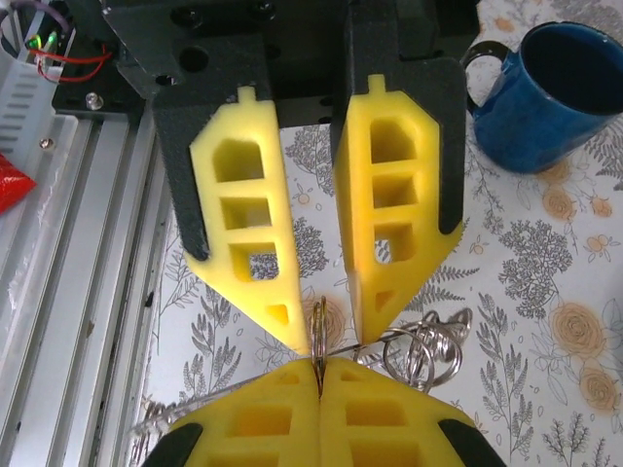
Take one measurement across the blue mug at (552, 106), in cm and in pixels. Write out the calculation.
Real size ≈ 9.8 cm
Endpoints: (533, 28), (564, 154)
Apparent size = √((564 − 533)² + (154 − 28)²) = 130 px
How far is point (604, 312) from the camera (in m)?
0.288
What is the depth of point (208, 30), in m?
0.085
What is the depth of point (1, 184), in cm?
26.7
